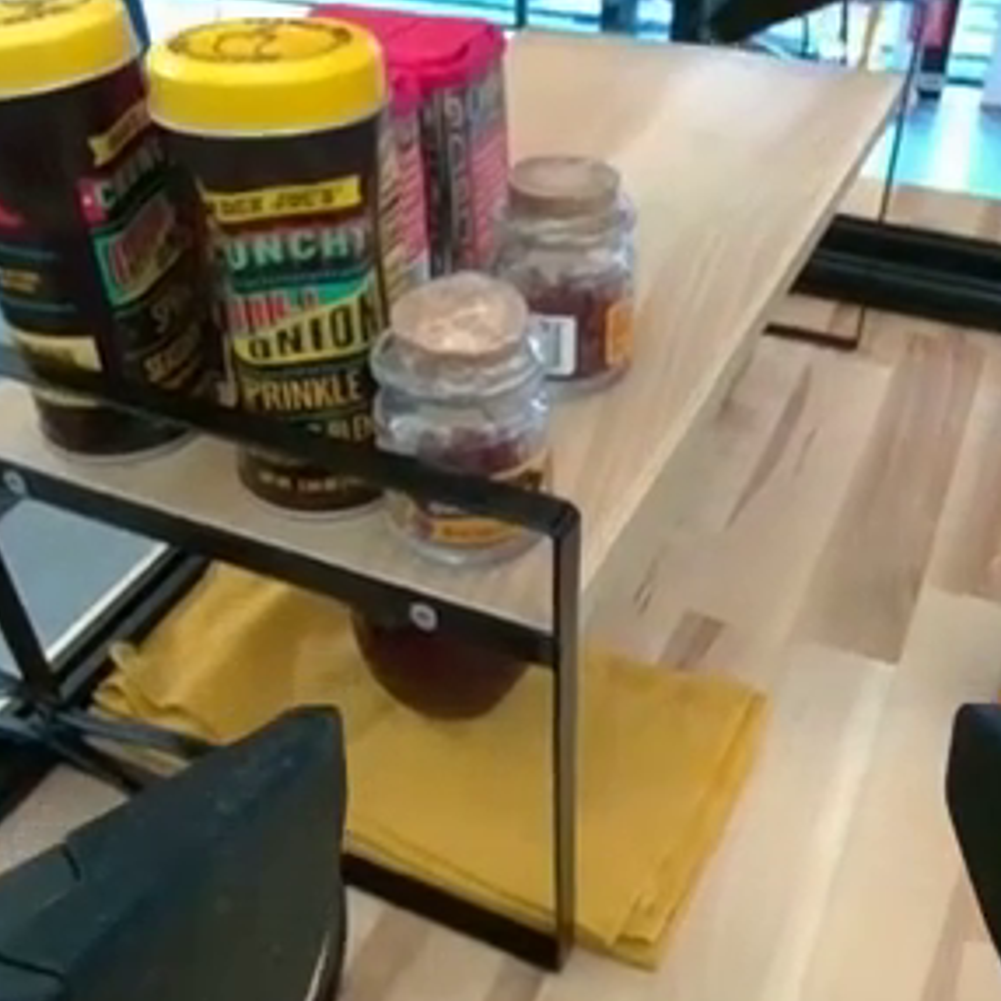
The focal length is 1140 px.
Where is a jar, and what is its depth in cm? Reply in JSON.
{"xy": [565, 232], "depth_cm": 30.0}
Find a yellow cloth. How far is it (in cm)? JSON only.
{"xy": [246, 656], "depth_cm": 43.5}
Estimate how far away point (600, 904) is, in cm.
36.2
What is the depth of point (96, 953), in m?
0.061
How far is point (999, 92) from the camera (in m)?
3.024
